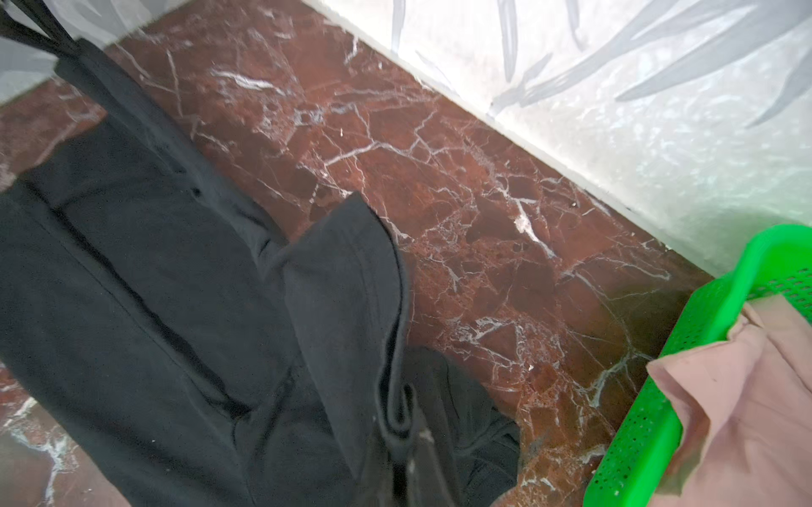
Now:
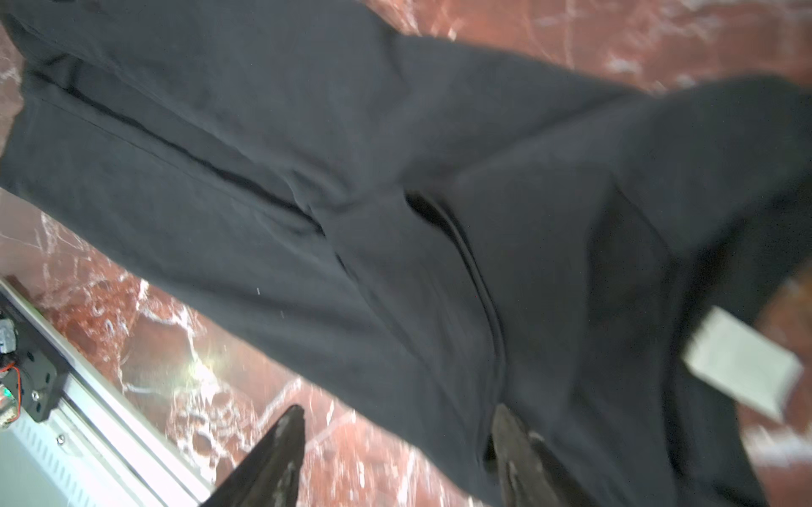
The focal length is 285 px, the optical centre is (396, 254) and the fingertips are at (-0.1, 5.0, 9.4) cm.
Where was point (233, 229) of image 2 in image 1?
[155, 380]
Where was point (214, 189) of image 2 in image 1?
[154, 342]
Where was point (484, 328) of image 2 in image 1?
out of view
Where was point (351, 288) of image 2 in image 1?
[235, 459]
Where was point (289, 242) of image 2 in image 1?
[200, 408]
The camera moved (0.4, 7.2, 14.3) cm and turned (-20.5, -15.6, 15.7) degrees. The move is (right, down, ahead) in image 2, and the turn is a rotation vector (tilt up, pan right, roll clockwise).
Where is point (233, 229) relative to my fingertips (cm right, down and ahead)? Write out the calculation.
Same point in image 1: (155, 380)
Lens distortion: small, but non-square pixels can throw off triangulation
Depth by eye ~ 23.6 cm
Right of the camera = (x - centre x) * depth / focal length = (233 - 396) * 23.6 / 285 = -13.5 cm
Down from the camera = (y - centre y) * depth / focal length = (229 - 254) * 23.6 / 285 = -2.1 cm
Offset = (right, down, depth) - fingertips = (-13.5, -2.1, 23.6) - (-0.1, 5.0, 9.4) = (-13.4, -7.1, 14.2) cm
Between the fingers? no
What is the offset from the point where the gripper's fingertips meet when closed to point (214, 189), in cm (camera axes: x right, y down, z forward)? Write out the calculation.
Same point in image 1: (154, 342)
Lens distortion: small, but non-square pixels can throw off triangulation
Depth by eye ~ 24.1 cm
Right of the camera ~ -15.4 cm
Down from the camera ~ -5.2 cm
Offset = (right, down, depth) - fingertips = (-15.4, -5.2, 24.1) - (-0.1, 5.0, 9.4) = (-15.3, -10.2, 14.7) cm
Between the fingers? no
